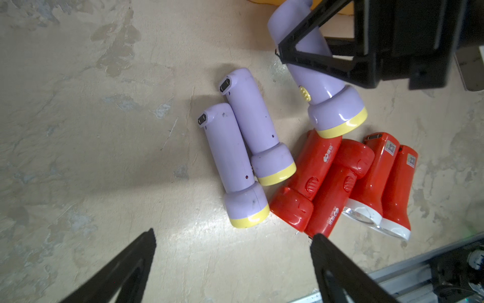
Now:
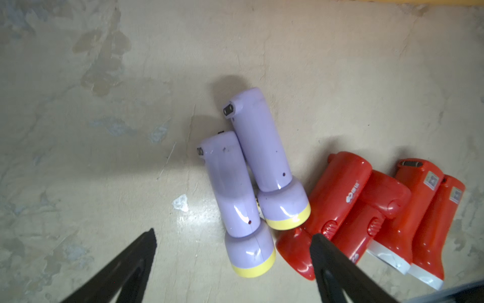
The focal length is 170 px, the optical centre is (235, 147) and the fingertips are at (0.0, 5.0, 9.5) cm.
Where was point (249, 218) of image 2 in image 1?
[246, 173]
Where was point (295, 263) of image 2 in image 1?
[287, 217]
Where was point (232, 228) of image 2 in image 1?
[230, 184]
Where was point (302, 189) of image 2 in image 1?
[287, 149]
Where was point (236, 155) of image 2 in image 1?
[232, 121]
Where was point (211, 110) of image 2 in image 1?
[208, 90]
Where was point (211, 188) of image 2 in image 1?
[209, 156]
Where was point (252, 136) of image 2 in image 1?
[245, 105]
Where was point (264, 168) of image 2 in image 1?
[255, 131]
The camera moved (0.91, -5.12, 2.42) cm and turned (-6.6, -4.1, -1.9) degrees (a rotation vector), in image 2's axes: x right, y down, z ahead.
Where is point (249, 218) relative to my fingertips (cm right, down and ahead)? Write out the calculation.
Same point in image 1: (246, 173)
Lens distortion: small
Corrected for the turn = (246, 173) rotated by (6.6, 4.1, 1.9) degrees = (258, 154)
Parallax in y = 154 − 218 = -64 px
Pixels from centre = 154 − 147 = 7 px
Depth = (focal length × move down − pixels from centre × move ahead) / parallax = (170 × (-5.12) − 7 × 2.42) / (-64) = (-870.4 − 16.94) / (-64) = -887.34 / (-64) = 13.9 cm
Right of the camera ≈ 1.2 cm
Down from the camera ≈ 5.5 cm
From the fingertips = (right, down, depth) − fingertips = (1.2, 5.5, 13.9) − (0.0, 5.0, 9.5) = (1.2, 0.5, 4.4) cm
Between the fingers? no
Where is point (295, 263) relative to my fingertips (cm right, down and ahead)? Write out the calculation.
Same point in image 1: (287, 217)
Lens distortion: small
Corrected for the turn = (287, 217) rotated by (6.6, 4.1, 1.9) degrees = (296, 198)
Parallax in y = 198 − 263 = -65 px
Pixels from centre = 198 − 147 = 51 px
Depth = (focal length × move down − pixels from centre × move ahead) / parallax = (170 × (-5.12) − 51 × 2.42) / (-65) = (-870.4 − 123.42) / (-65) = -993.82 / (-65) = 15.3 cm
Right of the camera ≈ 5.5 cm
Down from the camera ≈ 9.8 cm
From the fingertips = (right, down, depth) − fingertips = (5.5, 9.8, 15.3) − (0.0, 5.0, 9.5) = (5.5, 4.8, 5.8) cm
Between the fingers? no
